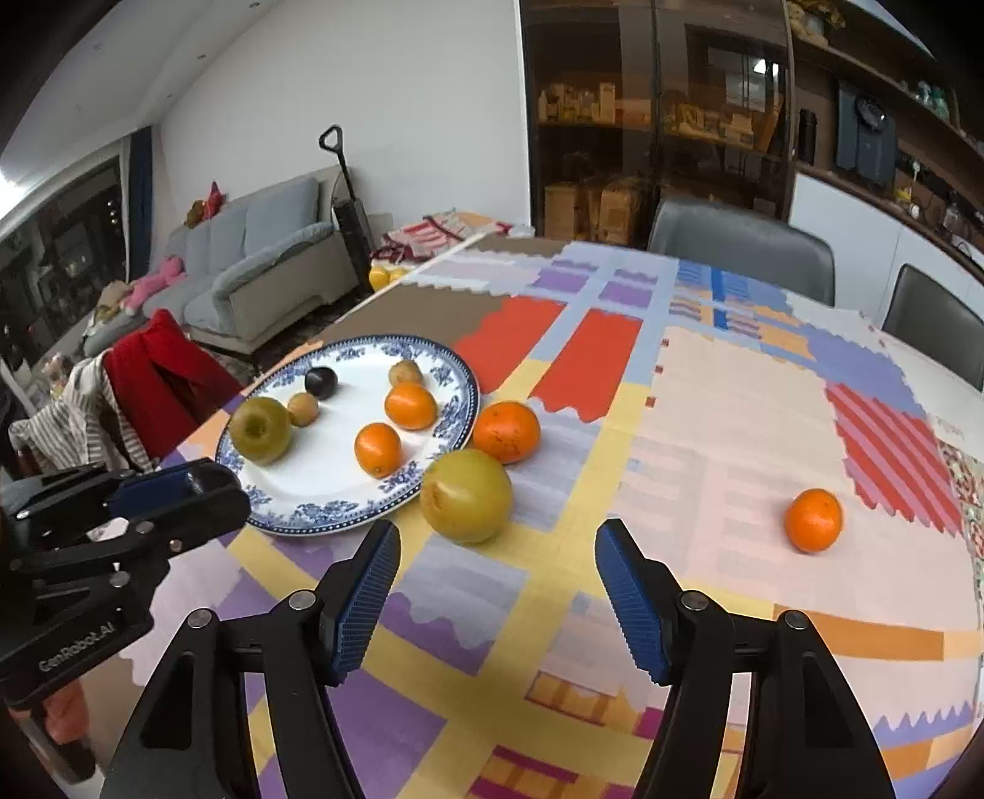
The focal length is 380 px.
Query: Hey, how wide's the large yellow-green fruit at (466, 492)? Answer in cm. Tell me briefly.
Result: My estimate is 4.6 cm.
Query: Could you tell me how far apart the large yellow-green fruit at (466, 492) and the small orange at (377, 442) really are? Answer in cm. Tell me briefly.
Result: The distance is about 7.4 cm.
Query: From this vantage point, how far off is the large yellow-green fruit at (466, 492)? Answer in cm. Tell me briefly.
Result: 18.0 cm.
